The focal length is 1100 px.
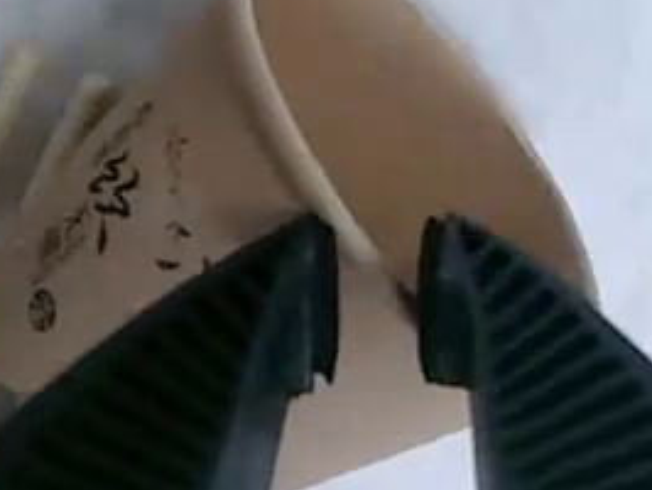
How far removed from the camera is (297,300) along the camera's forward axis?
0.407 feet

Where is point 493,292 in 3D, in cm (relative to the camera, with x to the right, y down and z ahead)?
(1.8, 0.5, 12.1)

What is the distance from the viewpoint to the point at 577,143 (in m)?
0.183

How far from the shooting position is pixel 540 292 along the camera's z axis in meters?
0.120

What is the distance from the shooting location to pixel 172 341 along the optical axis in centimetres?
11.4

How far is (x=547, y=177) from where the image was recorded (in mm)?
182

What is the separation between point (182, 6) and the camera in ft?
0.582

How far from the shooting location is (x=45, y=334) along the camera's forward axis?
0.161 metres

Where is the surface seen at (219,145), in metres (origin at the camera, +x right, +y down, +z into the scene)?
(-0.014, -0.013, 0.144)

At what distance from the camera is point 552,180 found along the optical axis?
0.603ft

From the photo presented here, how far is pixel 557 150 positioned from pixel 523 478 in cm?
9.9

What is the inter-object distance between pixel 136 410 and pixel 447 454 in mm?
125

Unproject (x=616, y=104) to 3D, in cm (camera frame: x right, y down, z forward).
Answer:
(4.8, -2.3, 17.9)

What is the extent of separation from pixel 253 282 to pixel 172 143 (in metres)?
0.032

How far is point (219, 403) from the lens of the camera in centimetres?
10.5
